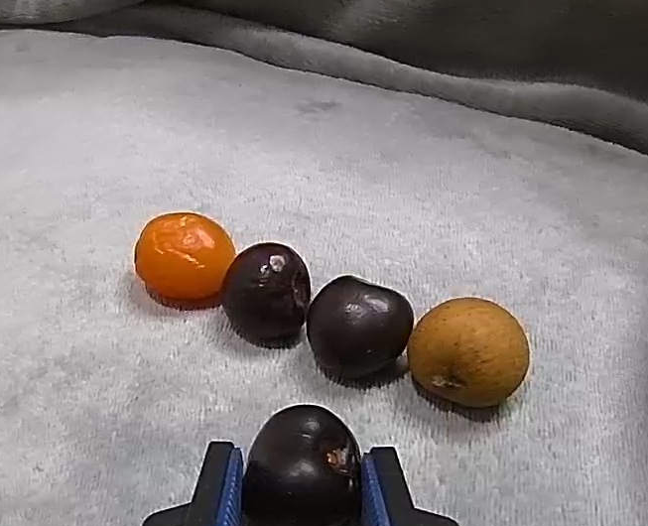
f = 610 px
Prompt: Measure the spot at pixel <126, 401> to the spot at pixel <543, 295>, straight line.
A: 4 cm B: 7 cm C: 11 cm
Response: C

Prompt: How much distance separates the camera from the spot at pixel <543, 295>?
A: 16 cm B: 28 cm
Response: A

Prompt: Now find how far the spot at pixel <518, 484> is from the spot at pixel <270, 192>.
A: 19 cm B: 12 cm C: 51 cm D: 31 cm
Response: B

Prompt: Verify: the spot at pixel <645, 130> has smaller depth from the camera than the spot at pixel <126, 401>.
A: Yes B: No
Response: B

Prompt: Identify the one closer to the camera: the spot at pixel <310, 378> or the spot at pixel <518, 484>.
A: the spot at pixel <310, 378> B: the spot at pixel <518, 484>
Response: B

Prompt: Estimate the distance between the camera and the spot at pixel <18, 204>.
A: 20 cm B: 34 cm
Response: A

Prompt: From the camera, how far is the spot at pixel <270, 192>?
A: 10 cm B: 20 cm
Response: B

